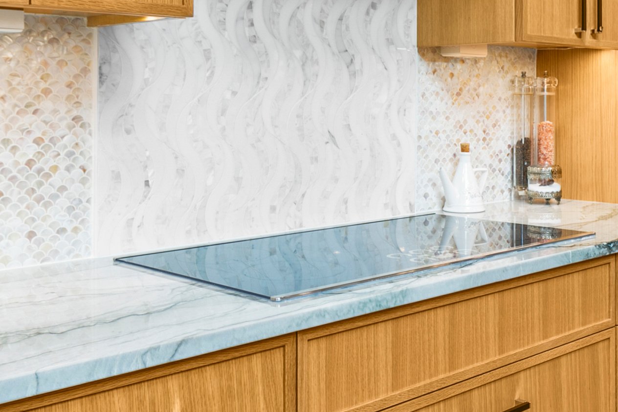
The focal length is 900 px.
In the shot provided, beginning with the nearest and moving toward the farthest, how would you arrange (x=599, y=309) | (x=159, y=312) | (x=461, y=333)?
1. (x=159, y=312)
2. (x=461, y=333)
3. (x=599, y=309)

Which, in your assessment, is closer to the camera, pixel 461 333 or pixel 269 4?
pixel 461 333

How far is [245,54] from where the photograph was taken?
6.74 feet

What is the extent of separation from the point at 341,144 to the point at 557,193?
72 cm

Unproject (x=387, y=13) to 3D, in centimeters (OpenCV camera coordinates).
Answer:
(21, -50, 233)

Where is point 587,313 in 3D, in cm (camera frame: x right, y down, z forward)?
(60, 23, 190)

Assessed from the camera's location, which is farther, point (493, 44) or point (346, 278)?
point (493, 44)

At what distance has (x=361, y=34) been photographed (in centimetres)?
227

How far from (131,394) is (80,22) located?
0.86 m

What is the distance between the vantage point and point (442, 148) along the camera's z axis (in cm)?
248

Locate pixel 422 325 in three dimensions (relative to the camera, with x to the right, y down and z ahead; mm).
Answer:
(200, 207, 1560)

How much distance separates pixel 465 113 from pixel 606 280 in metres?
0.76

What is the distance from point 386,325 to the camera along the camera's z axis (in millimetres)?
1507

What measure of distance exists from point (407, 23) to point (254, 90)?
0.54m

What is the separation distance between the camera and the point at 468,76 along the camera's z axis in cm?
254

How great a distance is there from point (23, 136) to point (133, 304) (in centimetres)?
48

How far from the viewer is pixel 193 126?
1974 millimetres

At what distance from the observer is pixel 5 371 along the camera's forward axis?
1.10m

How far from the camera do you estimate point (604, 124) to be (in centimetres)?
262

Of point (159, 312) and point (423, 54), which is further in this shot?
point (423, 54)

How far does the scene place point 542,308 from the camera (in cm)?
179

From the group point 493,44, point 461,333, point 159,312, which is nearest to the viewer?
point 159,312

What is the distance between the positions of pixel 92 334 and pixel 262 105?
3.10 ft
